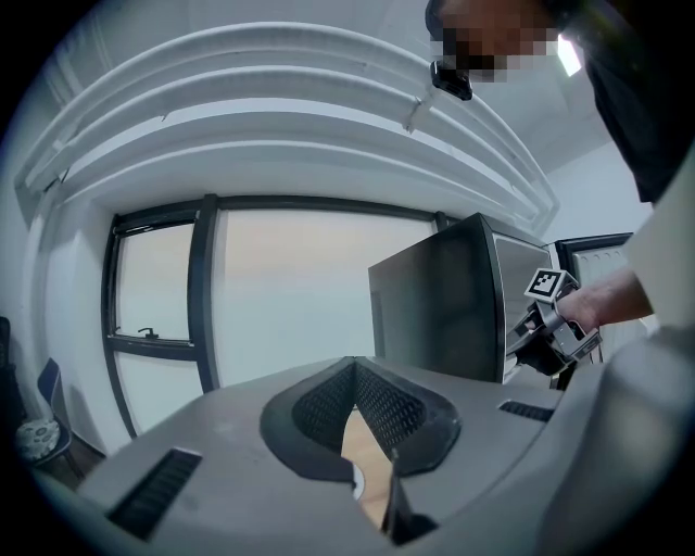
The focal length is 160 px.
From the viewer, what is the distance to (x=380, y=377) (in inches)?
3.26

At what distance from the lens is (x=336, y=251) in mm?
981

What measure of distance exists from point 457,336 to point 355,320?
779 mm

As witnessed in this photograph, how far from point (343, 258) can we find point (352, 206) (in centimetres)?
36.2

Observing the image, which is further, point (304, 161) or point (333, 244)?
point (333, 244)

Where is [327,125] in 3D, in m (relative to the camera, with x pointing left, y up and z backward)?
(0.114, 0.791, -0.666)

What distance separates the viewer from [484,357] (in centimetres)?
14.8

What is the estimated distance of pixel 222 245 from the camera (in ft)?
2.65

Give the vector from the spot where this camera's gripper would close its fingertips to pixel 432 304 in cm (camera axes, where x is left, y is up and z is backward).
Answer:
(-12.1, 1.2, -12.6)

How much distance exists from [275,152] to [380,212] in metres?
0.76

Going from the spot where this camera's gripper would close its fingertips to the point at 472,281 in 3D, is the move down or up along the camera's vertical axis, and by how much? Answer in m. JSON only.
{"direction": "up", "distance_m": 0.048}

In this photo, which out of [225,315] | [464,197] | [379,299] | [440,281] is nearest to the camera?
[440,281]

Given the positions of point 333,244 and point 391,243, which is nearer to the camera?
point 333,244

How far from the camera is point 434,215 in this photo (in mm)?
1247

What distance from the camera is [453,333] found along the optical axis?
0.646ft

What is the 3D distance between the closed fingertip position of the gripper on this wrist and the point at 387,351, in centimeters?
30.8

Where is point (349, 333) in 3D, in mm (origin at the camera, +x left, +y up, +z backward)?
(2, -325, -917)

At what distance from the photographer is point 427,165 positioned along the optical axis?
93.5 cm

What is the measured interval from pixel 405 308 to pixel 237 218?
1046 millimetres

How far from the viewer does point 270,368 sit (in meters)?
0.78

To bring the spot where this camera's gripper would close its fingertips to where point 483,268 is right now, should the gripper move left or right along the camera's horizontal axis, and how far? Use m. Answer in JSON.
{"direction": "right", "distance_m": 0.144}

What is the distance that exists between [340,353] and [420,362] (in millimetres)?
710

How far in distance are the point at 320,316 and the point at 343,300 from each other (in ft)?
0.53

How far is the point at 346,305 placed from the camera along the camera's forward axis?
0.94 meters

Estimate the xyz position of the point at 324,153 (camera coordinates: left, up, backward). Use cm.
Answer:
(13.0, 64.0, -72.3)

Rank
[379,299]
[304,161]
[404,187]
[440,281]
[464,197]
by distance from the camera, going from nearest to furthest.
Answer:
[440,281] → [379,299] → [304,161] → [404,187] → [464,197]

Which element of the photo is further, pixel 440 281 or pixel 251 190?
pixel 251 190
